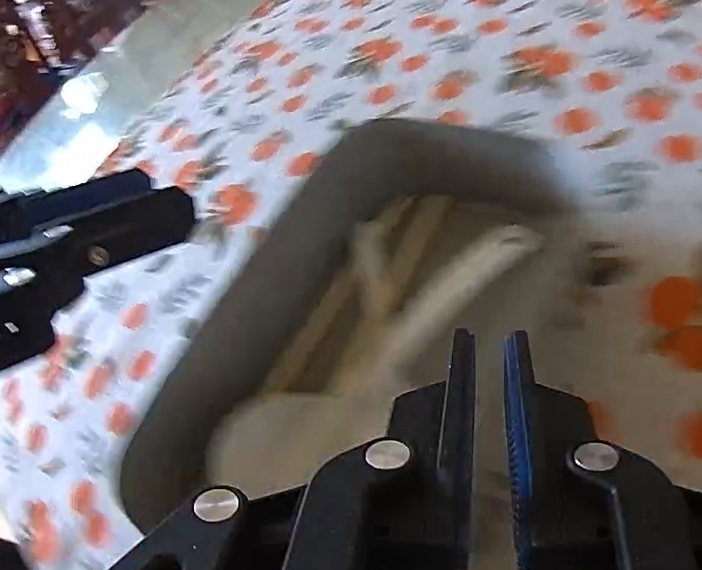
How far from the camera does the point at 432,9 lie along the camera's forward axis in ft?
1.358

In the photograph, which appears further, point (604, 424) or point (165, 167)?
point (165, 167)

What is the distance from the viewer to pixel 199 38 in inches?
23.31

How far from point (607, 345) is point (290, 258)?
0.475ft

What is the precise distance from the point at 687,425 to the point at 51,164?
65.4 centimetres

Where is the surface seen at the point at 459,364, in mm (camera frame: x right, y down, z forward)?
(21, 16, 108)

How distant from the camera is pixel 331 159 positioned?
0.257 meters

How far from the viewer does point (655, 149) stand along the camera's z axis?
0.243 metres

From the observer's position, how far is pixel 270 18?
54.1 centimetres

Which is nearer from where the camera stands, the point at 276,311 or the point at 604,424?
the point at 604,424

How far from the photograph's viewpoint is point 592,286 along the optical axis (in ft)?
0.721

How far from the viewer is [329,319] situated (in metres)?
0.266

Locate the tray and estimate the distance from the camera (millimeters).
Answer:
(329, 184), 261 millimeters

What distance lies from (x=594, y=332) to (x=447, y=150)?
4.25 inches

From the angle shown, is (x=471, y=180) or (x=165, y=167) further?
(x=165, y=167)

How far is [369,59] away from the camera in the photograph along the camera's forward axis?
40.1 centimetres

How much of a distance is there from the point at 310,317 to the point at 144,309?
132mm

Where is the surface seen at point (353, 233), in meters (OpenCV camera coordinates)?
(0.001, -0.026, 0.281)
